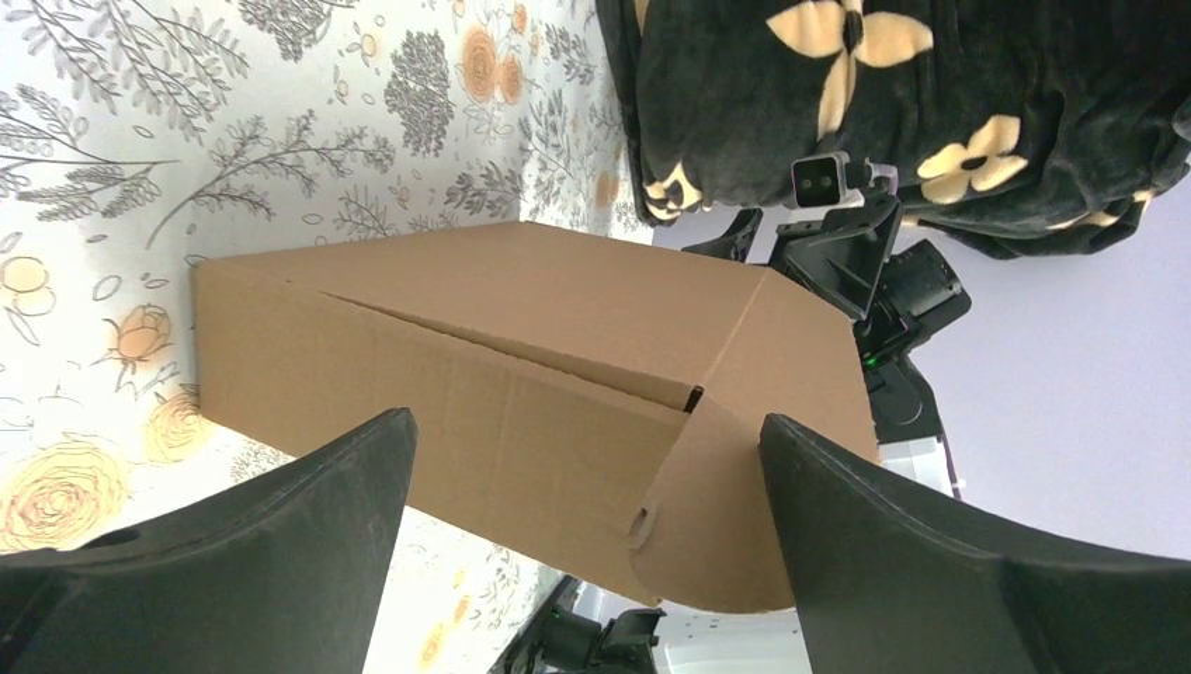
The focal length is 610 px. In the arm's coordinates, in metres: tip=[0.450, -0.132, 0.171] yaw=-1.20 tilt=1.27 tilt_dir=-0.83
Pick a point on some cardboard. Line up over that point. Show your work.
Cardboard: at (589, 358)
Going straight down, the gripper lands at: (589, 419)
Offset right in the picture ≈ 0.023 m
Offset up in the picture ≈ 0.003 m
Picture right, in the arm's axes = (cos(yaw), sin(yaw)) = (cos(-1.20), sin(-1.20)) = (0.362, -0.932)
Picture up, in the arm's axes = (-sin(yaw), cos(yaw)) = (0.932, 0.362)
Move = offset right × picture right + offset up × picture up = 0.023 × (0.362, -0.932) + 0.003 × (0.932, 0.362) = (0.011, -0.020) m
Target = tip + move = (0.450, -0.132) + (0.011, -0.020) = (0.461, -0.152) m
Length of the move = √(0.011² + (-0.020)²) = 0.023 m
Already lined up (within 0.02 m)? 0.023 ≥ 0.02, so no
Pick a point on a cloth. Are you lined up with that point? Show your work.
Cloth: at (233, 127)
Going straight down, the gripper lands at: (589, 419)
Offset right in the picture ≈ 0.059 m, after correcting for the viewing angle (in raw pixels, the point is left of the landing spot)
Offset up in the picture ≈ 0.051 m
Picture right, in the arm's axes = (cos(yaw), sin(yaw)) = (cos(-1.20), sin(-1.20)) = (0.362, -0.932)
Picture up, in the arm's axes = (-sin(yaw), cos(yaw)) = (0.932, 0.362)
Move = offset right × picture right + offset up × picture up = 0.059 × (0.362, -0.932) + 0.051 × (0.932, 0.362) = (0.069, -0.037) m
Target = tip + move = (0.450, -0.132) + (0.069, -0.037) = (0.519, -0.169) m
Length of the move = √(0.069² + (-0.037)²) = 0.078 m
Lined up (within 0.02 m)? 0.078 ≥ 0.02, so no
